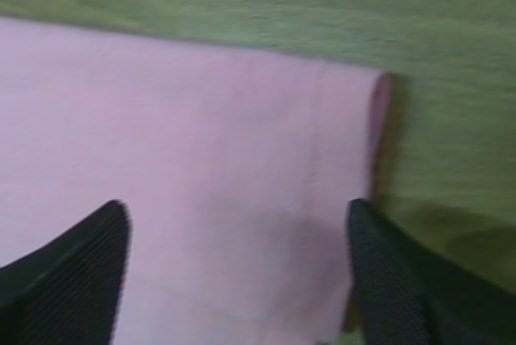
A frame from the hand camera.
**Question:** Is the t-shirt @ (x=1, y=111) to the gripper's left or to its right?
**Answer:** left

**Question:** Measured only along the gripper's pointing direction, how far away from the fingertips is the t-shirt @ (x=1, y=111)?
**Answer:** roughly 3.3 inches

